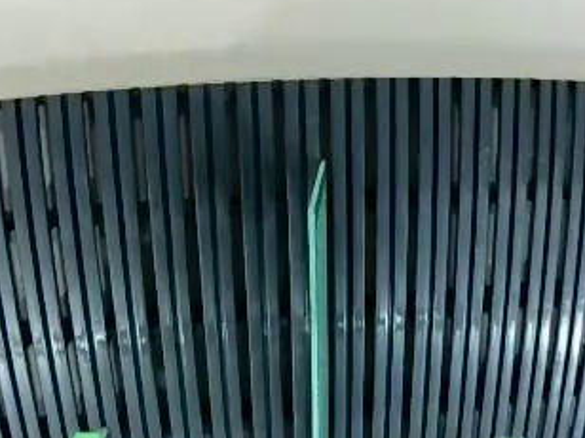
Q: what depth is the spot at (x=185, y=133) at
In inches, please. A rough figure will do. Use a full sentence.
A: The spot at (x=185, y=133) has a depth from the camera of 9 inches.
Q: From where this photo was taken, how far away is the BCB at (x=316, y=340), in inches? A rough figure will do. Use a full sentence.
A: The scene depth at the BCB at (x=316, y=340) is 10 inches.
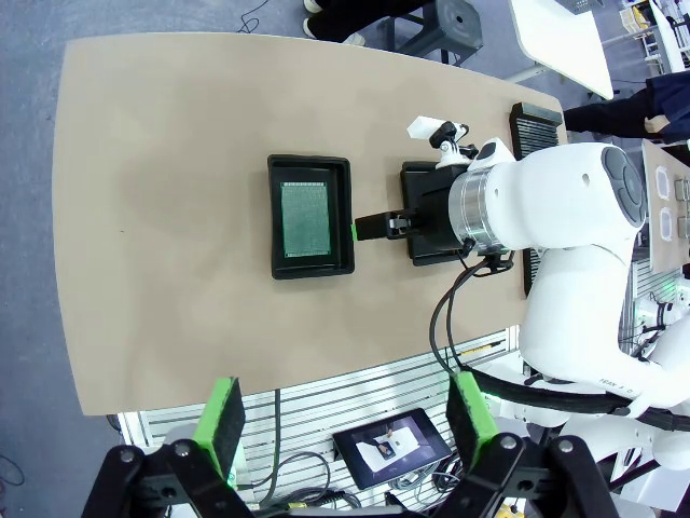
Q: what depth is the spot at (x=171, y=50) at
In inches, please. A rough figure will do. Use a full sentence.
A: The spot at (x=171, y=50) has a depth from the camera of 20 inches.
Q: From where this photo was taken, how far away is the BCB at (x=304, y=218), in inches? A rough figure will do. Use a full sentence.
A: The scene depth at the BCB at (x=304, y=218) is 25 inches.
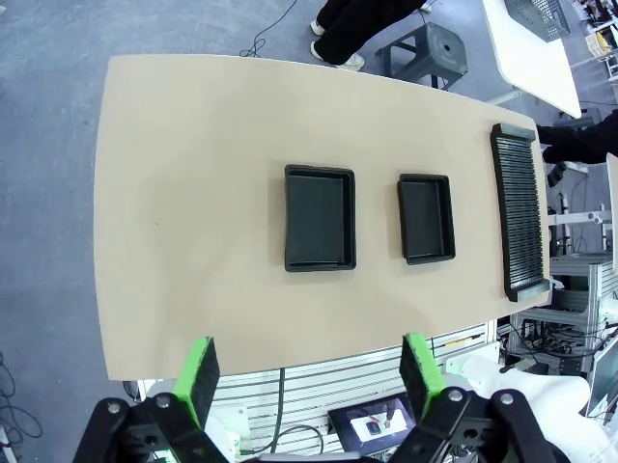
Q: what depth is the long black ribbed rack at (x=521, y=223) at
In inches, please. A rough figure will do. Use a full sentence.
A: The long black ribbed rack at (x=521, y=223) has a depth from the camera of 33 inches.
Q: From where this photo was taken, how far away is the spot at (x=358, y=152), in inches? A rough figure will do. Use a full sentence.
A: The scene depth at the spot at (x=358, y=152) is 27 inches.
